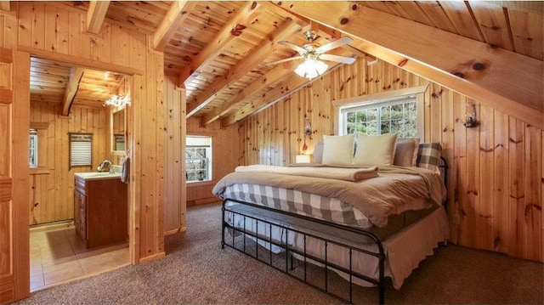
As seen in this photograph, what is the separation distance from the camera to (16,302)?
192 centimetres

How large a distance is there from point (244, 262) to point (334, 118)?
2.74 m

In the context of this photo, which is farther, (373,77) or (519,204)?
(373,77)

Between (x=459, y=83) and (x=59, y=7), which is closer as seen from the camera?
(x=59, y=7)

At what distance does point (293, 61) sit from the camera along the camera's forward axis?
3.29 m

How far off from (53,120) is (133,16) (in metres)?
2.84

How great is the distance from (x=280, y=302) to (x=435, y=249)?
6.91ft

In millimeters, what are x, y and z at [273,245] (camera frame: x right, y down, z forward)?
(13, 919, 2498)

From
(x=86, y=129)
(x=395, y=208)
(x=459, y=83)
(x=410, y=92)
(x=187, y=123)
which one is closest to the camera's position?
(x=395, y=208)

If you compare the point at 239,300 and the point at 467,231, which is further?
the point at 467,231

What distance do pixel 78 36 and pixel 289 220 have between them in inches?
98.6

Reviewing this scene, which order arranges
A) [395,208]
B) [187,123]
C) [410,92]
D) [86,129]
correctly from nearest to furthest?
[395,208]
[410,92]
[86,129]
[187,123]

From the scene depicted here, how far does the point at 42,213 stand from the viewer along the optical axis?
4004mm

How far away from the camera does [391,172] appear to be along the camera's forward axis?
2641 millimetres

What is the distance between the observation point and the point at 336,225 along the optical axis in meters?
1.89

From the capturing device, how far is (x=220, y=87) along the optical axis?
4.09 meters

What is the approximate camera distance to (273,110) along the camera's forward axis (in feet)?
17.5

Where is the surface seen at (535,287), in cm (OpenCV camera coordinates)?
(220, 113, 212)

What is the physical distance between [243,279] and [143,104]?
199 cm

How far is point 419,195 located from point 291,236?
120 centimetres

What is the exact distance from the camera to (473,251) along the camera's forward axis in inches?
115

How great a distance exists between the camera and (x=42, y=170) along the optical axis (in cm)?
400

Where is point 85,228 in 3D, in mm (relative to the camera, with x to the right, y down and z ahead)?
(-2309, 947, 3145)
